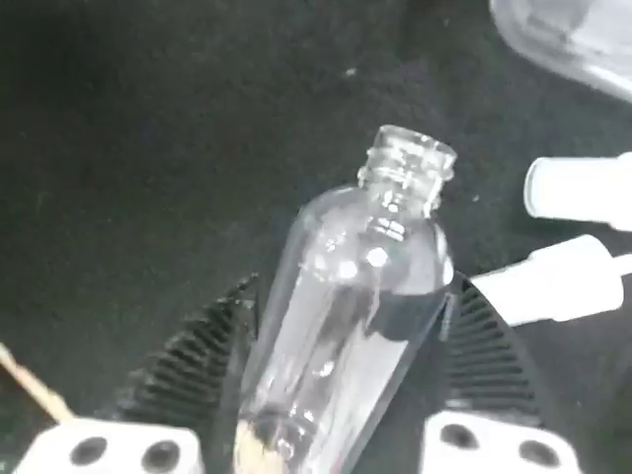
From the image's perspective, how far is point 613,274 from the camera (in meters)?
0.126

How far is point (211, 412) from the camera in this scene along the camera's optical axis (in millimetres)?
89

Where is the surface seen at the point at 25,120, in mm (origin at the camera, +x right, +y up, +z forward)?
(-83, 32, 131)

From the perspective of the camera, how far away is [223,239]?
5.58 inches

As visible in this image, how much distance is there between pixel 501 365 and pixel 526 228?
2.46 inches

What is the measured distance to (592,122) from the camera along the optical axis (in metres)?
0.131

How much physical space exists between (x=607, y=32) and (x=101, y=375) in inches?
7.44

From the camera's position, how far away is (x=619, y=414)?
163 millimetres

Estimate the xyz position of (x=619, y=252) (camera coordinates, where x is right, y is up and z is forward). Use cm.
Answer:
(9.7, -0.6, 14.1)

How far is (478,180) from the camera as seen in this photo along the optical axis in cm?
13.6

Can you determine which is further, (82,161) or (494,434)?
(82,161)

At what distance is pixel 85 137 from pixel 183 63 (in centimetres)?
3.7

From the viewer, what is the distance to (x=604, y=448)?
16.8cm

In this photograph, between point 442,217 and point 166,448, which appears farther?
point 442,217

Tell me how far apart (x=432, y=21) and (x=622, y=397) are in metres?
0.145

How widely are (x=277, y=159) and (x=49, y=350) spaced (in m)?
0.102

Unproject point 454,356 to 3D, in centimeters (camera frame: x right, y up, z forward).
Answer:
(3.1, -2.7, 9.6)

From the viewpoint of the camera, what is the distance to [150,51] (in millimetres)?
125

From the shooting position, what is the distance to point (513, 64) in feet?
0.415

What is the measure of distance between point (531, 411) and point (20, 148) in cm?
14.8

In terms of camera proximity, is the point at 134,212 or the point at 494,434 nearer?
the point at 494,434
